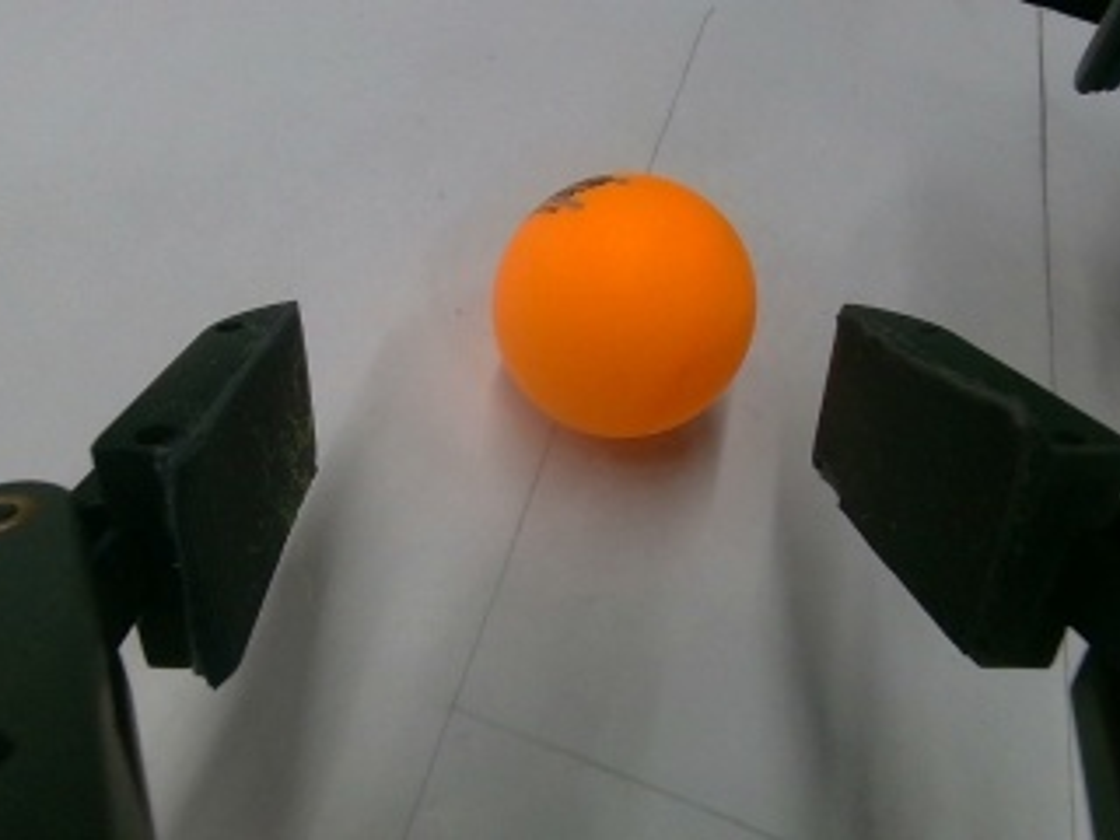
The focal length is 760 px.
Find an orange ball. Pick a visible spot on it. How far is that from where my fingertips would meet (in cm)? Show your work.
Where the fingertips would meet: at (550, 387), depth ~ 10.8 cm
Orange ball: at (624, 295), depth ~ 10.1 cm
Ahead = object depth - fingertip depth = 10.1 - 10.8 = -0.7 cm
Right of the fingertips ~ 1.0 cm
Down from the fingertips ~ -1.2 cm
Straight-line distance = sqrt(ahead**2 + right**2 + down**2) = sqrt((-0.7)**2 + 1.0**2 + (-1.2)**2) = 1.7 cm
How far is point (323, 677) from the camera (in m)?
0.103
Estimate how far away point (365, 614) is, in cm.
10.9
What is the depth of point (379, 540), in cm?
11.5
